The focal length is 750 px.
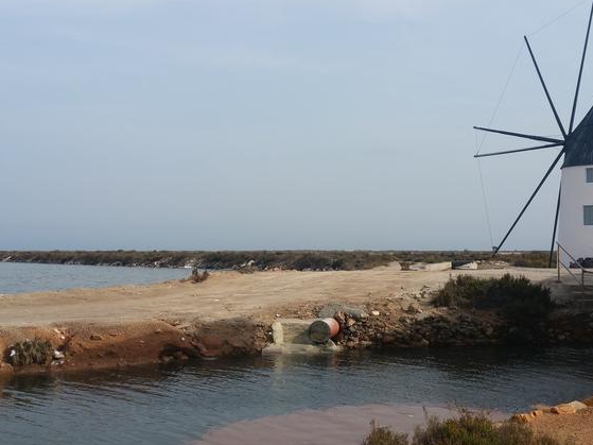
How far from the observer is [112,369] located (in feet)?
59.4

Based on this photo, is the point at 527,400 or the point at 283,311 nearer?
the point at 527,400

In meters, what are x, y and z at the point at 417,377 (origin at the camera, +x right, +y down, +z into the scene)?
(2.84, 3.65, 17.50)

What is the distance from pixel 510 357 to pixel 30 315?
44.4ft

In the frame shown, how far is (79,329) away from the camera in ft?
62.1

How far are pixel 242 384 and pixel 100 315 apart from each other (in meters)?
6.51

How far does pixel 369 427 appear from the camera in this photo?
482 inches

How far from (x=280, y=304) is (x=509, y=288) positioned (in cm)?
764

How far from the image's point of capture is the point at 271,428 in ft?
40.7

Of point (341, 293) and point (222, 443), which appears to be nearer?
point (222, 443)

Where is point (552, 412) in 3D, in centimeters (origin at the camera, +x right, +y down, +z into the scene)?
(368, 274, 1074)

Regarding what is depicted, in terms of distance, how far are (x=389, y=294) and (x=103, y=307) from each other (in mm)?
9462

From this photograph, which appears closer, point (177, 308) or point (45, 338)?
point (45, 338)

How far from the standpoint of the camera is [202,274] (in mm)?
33669

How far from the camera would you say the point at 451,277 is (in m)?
26.5

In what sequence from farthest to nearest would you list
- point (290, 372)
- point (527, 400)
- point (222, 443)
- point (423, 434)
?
point (290, 372) → point (527, 400) → point (222, 443) → point (423, 434)

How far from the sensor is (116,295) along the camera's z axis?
2706 centimetres

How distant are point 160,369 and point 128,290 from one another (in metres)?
10.4

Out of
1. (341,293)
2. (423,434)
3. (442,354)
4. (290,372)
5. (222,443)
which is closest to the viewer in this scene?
(423,434)

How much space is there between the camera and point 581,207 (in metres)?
31.2

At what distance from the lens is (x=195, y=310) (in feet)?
73.8

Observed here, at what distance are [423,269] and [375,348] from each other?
13943mm

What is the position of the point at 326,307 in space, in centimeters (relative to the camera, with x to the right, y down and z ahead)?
(91, 263, 2299)
